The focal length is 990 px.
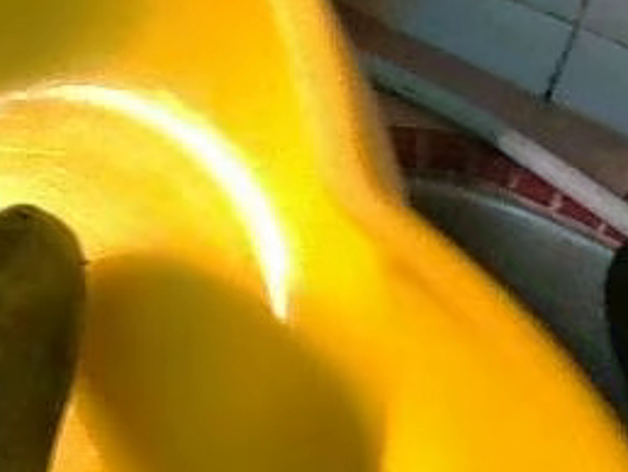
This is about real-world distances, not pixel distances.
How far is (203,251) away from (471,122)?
0.943 ft

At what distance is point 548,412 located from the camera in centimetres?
6.5

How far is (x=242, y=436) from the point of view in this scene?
0.105m

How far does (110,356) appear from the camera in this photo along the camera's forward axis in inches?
4.53

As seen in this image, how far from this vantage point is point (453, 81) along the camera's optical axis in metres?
0.438

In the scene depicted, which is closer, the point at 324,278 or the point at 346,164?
the point at 346,164

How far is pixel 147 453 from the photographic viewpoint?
11.3 centimetres

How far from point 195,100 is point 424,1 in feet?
1.210

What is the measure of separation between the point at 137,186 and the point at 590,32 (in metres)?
0.353

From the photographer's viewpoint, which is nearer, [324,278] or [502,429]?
[502,429]

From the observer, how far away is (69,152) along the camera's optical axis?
4.79 inches

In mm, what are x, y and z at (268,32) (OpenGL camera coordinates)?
(-4, 16, -78)

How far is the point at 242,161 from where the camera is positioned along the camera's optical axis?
109 mm

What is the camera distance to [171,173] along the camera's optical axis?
0.115m

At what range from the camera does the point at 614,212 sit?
365mm

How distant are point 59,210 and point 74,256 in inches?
0.94

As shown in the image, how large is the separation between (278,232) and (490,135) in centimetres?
29.0

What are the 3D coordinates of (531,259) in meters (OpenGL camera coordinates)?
(0.082, -0.008, -0.376)

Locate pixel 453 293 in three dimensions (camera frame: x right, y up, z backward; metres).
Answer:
(0.009, -0.004, -0.064)

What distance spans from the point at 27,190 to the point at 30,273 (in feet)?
0.124

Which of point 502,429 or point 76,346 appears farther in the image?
point 76,346
